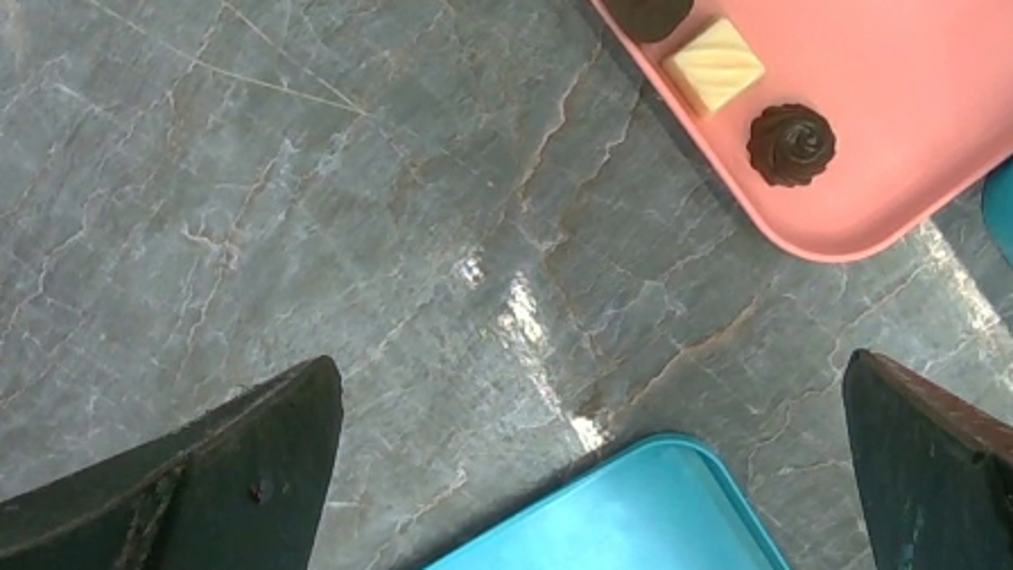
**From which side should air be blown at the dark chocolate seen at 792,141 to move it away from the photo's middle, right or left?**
Left

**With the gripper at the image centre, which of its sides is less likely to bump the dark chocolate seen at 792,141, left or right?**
Left

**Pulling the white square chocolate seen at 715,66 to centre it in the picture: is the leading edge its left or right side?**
Left

